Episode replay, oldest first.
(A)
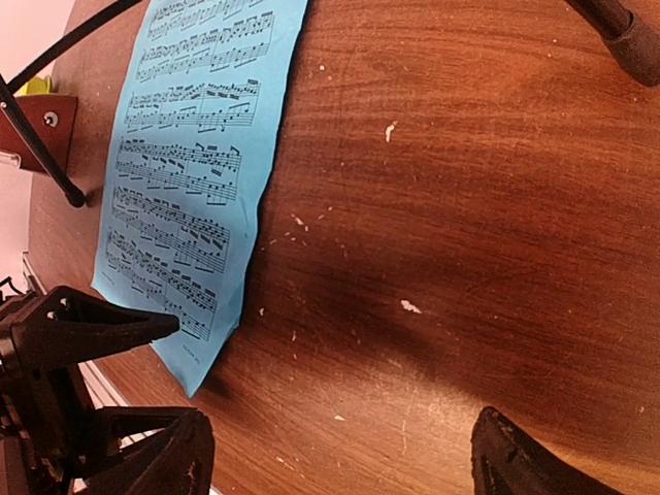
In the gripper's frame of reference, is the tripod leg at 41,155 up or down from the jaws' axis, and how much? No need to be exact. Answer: 3 inches up
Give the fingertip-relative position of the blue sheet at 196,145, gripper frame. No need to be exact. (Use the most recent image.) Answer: 3 inches left, 3 inches up, 6 inches forward
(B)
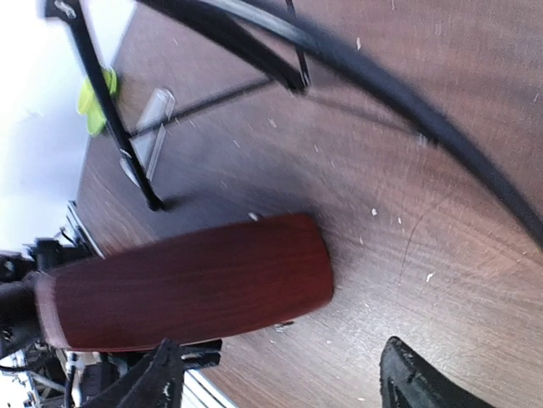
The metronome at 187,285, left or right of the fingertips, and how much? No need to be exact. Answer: 2 inches left
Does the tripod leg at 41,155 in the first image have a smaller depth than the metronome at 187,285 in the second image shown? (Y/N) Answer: N
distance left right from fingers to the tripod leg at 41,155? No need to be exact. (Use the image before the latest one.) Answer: 10 inches left
